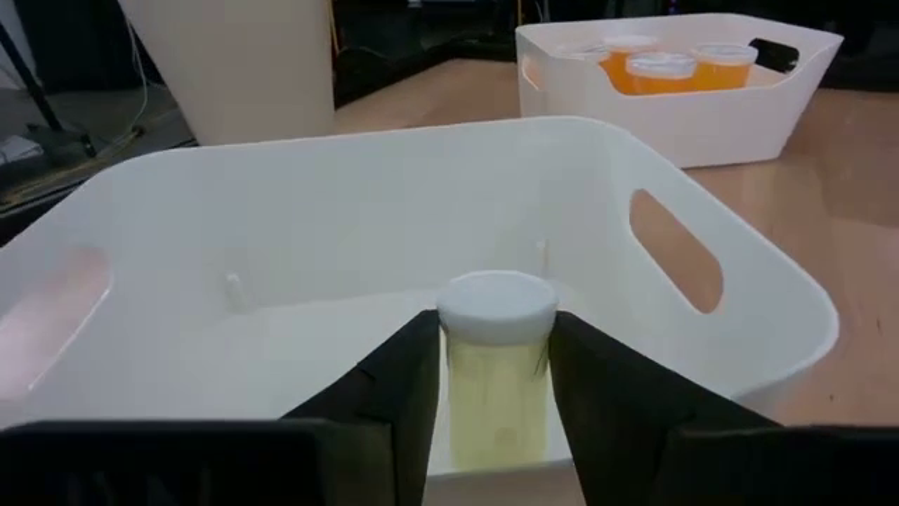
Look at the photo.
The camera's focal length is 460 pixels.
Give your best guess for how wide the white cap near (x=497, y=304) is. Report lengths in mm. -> About 25 mm
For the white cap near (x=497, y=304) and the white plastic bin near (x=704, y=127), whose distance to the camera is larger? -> The white plastic bin
